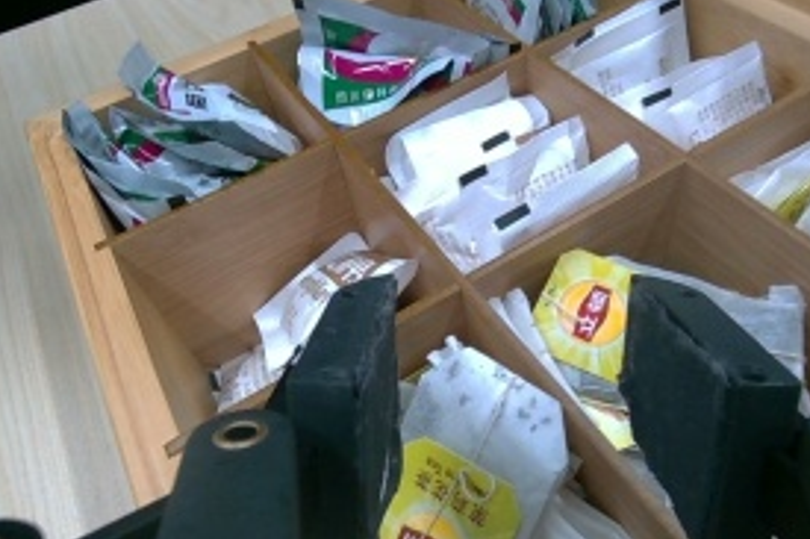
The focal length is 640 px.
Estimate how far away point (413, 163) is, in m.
0.193
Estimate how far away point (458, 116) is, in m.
0.202
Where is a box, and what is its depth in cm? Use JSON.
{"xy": [172, 281], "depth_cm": 18.5}
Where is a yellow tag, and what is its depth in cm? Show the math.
Location: (584, 298)
Edges: (568, 360), (609, 259)
Span in the image = sqrt((609 - 568)^2 + (360 - 259)^2) = 109 px
Actual span ≈ 2.7 cm
Distance from the camera = focal length * actual span / span in the image = 640 * 2.7 / 109 = 15.9 cm
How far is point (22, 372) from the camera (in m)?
0.240
